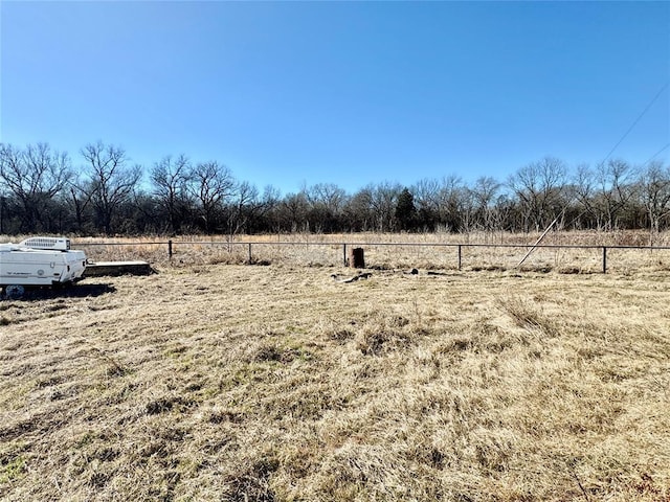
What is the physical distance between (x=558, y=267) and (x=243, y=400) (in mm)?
10485

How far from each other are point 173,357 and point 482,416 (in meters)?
3.18

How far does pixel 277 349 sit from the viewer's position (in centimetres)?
379

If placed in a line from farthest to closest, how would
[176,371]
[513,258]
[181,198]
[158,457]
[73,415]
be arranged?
[181,198] > [513,258] > [176,371] > [73,415] > [158,457]

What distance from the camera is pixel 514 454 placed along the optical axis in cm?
199

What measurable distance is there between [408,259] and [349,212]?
33.4 m

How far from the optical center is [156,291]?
7.60 metres

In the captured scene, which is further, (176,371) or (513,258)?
(513,258)

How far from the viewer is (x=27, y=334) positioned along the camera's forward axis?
177 inches

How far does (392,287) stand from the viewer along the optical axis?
785 cm

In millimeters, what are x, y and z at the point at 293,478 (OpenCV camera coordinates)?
(-241, 1327, 1883)

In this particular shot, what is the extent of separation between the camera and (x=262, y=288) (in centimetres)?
789

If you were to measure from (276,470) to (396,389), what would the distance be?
50.9 inches

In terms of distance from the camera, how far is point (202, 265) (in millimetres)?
12062

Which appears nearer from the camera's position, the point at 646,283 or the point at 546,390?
the point at 546,390

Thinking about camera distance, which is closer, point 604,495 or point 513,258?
point 604,495

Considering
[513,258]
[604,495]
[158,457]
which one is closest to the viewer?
[604,495]

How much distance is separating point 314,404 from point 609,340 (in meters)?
3.49

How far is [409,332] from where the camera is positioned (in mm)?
4277

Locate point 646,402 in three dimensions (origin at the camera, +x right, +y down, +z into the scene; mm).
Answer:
(2375, 1153, 2463)

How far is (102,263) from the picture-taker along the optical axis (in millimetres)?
10609

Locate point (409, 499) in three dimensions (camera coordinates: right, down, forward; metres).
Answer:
(0.40, 1.31, 1.71)

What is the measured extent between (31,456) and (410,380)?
2831 millimetres
